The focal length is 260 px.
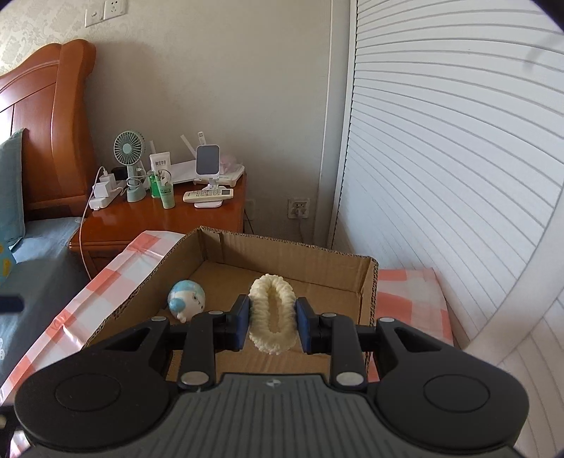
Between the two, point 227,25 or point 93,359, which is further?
point 227,25

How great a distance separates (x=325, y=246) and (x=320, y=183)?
29.5 cm

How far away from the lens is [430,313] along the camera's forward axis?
0.32 m

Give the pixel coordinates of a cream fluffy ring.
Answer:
[272,313]

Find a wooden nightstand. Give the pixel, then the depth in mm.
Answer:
(158, 218), 639 mm

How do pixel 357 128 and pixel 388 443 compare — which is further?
pixel 357 128

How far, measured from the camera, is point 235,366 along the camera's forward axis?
259 millimetres

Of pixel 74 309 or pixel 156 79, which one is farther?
pixel 156 79

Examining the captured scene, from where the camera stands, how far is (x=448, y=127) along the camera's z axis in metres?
0.32

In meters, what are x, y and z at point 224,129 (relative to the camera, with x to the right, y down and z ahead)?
(-0.164, -0.384, 0.824)

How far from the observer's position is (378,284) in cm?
38.4

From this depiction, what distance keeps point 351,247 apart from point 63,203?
990 millimetres

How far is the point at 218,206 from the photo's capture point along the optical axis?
26.86 inches

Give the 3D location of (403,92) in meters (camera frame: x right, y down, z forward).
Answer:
(0.270, -0.311, 0.432)

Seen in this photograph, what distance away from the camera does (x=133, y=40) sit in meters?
0.58

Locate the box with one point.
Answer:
(368,282)

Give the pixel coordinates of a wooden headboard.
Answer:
(45, 116)

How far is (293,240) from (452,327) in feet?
2.74

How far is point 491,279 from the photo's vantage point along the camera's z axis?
0.26 m

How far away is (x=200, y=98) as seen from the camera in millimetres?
750

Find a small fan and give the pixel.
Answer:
[128,149]

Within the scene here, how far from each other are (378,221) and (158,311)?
541mm
